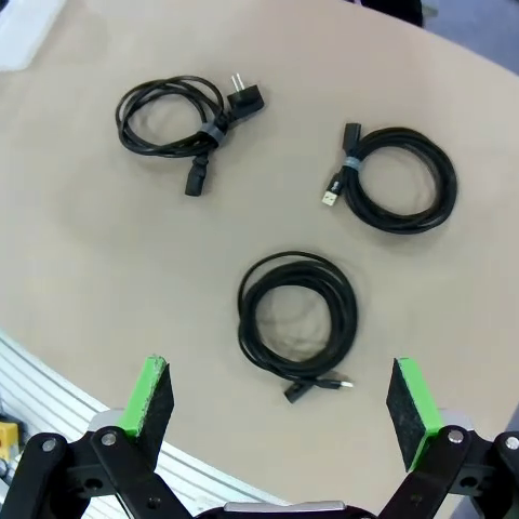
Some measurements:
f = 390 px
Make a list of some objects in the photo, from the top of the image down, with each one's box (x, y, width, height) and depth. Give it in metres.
1. coiled black cable: [116, 75, 148, 122]; 0.429 m
2. coiled black cable: [322, 123, 135, 112]; 0.395 m
3. coiled black cable: [238, 251, 120, 152]; 0.398 m

